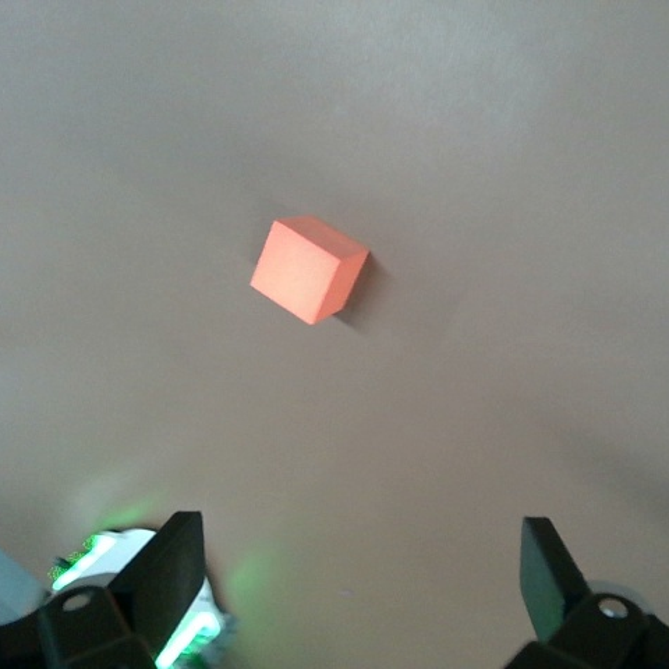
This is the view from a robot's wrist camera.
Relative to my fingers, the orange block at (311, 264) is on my left.
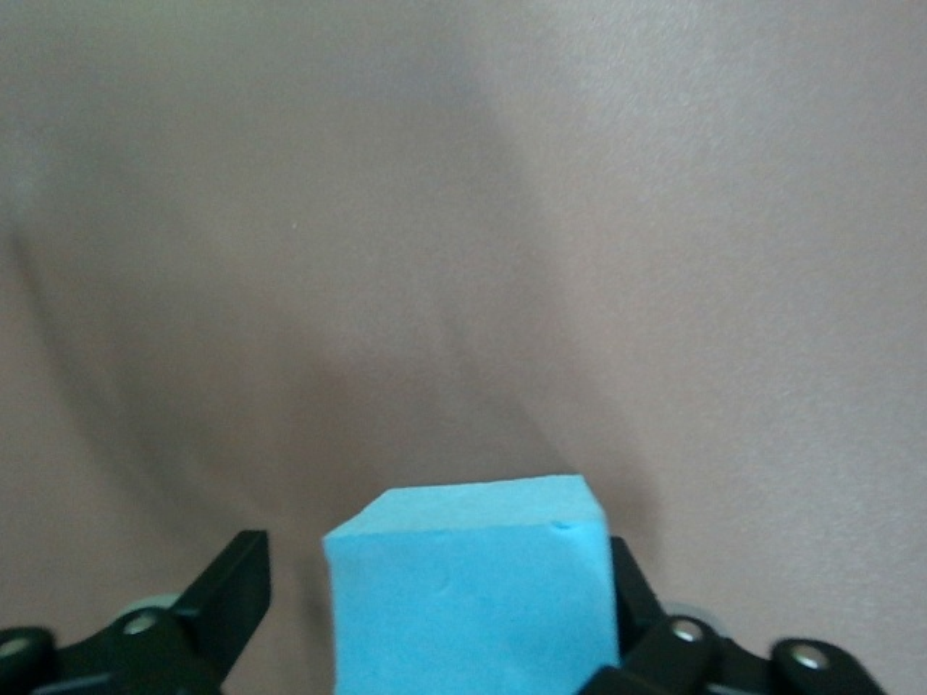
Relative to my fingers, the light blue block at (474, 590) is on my right.
